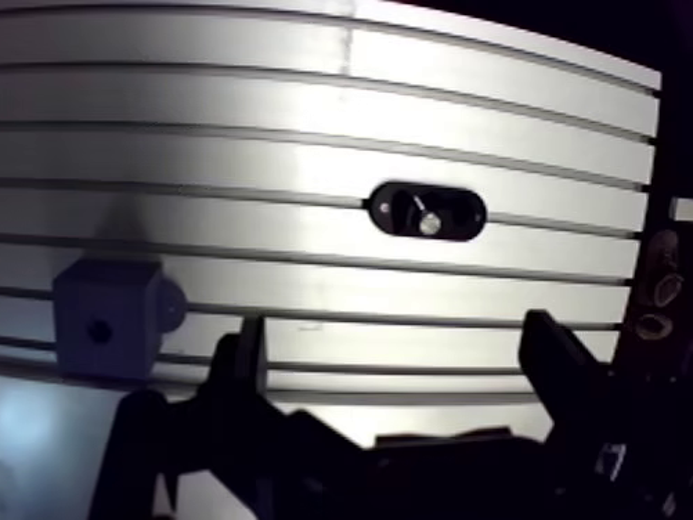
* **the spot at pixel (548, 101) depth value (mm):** 444
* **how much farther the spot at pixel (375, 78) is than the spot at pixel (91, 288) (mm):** 63
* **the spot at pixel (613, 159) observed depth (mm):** 468
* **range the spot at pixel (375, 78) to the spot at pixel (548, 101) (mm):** 163
